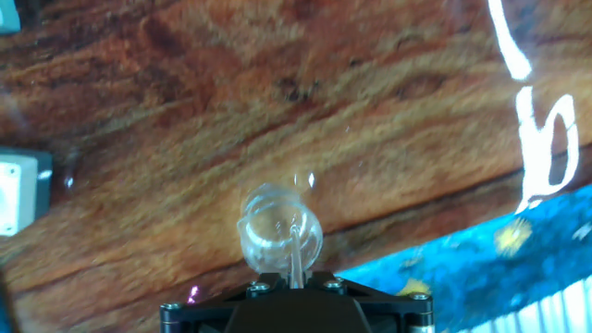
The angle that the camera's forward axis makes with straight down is 14°.
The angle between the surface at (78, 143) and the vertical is 90°.
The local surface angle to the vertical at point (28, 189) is 1°.
